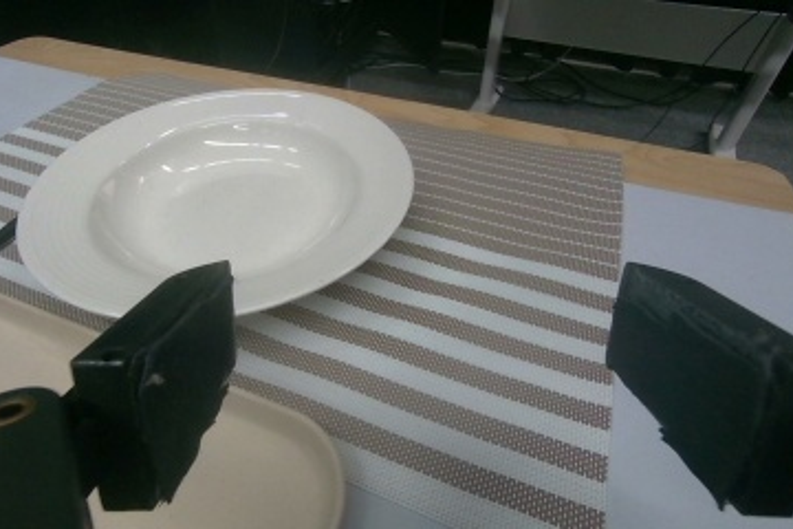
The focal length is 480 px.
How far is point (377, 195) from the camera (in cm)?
26.6
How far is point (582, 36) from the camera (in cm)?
146.0
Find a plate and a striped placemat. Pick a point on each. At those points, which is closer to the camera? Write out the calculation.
Plate: pixel (256, 179), depth ≈ 31.3 cm
Striped placemat: pixel (437, 358), depth ≈ 22.4 cm
Compare the depths: 22.4 < 31.3
Answer: striped placemat
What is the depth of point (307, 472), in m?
0.185
